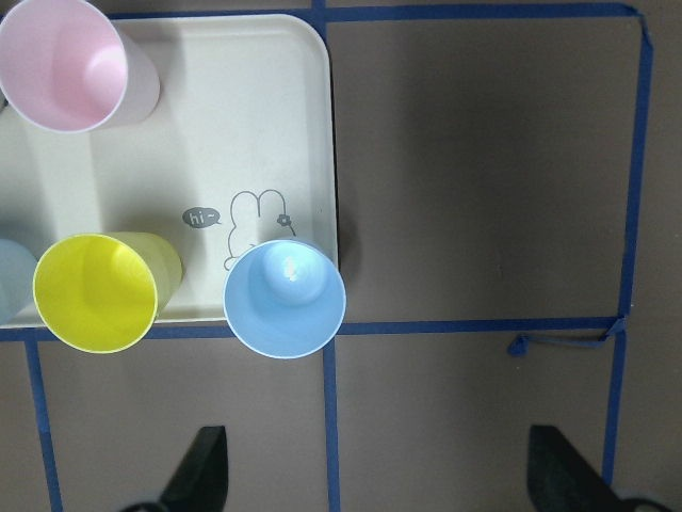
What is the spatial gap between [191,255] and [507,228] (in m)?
0.248

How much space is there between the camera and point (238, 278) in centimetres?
32.9

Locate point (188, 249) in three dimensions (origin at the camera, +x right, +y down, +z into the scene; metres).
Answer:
(-0.121, -0.007, 0.385)

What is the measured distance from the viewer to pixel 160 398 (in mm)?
411

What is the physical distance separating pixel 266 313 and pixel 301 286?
41 millimetres

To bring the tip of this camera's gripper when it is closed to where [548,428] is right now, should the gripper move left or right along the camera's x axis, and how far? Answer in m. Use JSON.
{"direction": "right", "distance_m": 0.045}

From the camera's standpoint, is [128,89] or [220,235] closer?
[128,89]

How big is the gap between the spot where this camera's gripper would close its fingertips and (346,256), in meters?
0.238

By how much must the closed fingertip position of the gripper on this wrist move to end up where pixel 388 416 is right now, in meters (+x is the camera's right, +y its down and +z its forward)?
(0.025, 0.076, 0.257)

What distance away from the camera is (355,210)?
0.383 m

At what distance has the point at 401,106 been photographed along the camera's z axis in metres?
0.367

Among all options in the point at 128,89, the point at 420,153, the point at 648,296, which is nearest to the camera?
the point at 128,89

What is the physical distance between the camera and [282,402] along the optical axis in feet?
1.357

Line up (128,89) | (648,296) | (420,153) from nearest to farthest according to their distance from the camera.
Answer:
1. (128,89)
2. (420,153)
3. (648,296)

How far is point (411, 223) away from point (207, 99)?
0.587 feet

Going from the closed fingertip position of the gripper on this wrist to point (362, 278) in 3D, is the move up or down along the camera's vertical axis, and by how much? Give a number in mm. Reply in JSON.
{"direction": "up", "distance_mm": 41}

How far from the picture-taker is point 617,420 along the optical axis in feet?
1.380

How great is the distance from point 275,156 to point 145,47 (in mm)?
119

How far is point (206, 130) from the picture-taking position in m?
0.368

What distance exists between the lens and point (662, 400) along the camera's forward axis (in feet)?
1.372

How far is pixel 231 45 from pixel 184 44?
3.4 centimetres

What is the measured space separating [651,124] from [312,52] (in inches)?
10.23

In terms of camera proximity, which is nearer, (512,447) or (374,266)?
(374,266)

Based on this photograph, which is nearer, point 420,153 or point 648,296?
point 420,153

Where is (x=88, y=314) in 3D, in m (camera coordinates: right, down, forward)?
(-0.173, 0.038, 0.335)

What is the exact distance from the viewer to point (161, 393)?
1.346 ft

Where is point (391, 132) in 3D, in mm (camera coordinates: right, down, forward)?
(36, -94, 371)
